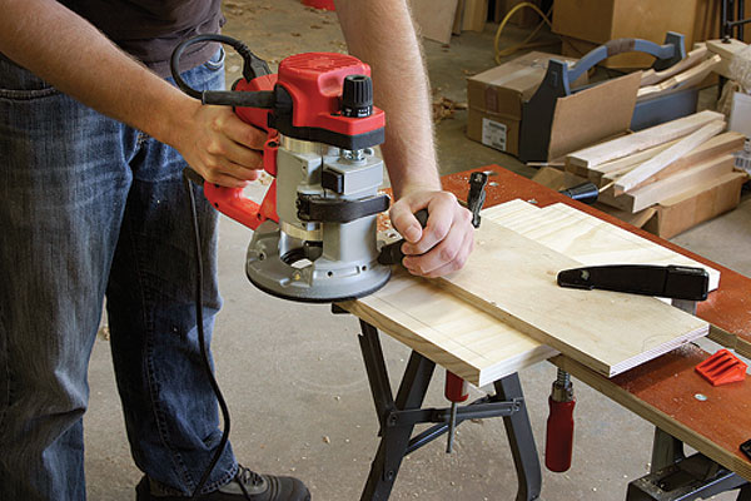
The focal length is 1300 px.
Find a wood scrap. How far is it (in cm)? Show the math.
Location: (641, 139)
Opposite edges: (567, 162), (724, 115)
Apparent size = sqrt((724 - 567)^2 + (162 - 115)^2) = 164 px
True size ≈ 33.4 cm
Distance = focal length * true size / apparent size = 1300 * 33.4 / 164 = 264.8 cm
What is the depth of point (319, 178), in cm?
125.2
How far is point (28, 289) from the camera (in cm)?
141.6
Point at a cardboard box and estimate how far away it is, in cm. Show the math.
Location: (503, 99)
Opposite edges: (477, 140), (535, 51)
Apparent size = sqrt((535 - 477)^2 + (140 - 51)^2) = 106 px
True size ≈ 24.8 cm
Distance = focal length * true size / apparent size = 1300 * 24.8 / 106 = 304.2 cm
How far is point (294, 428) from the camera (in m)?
1.965
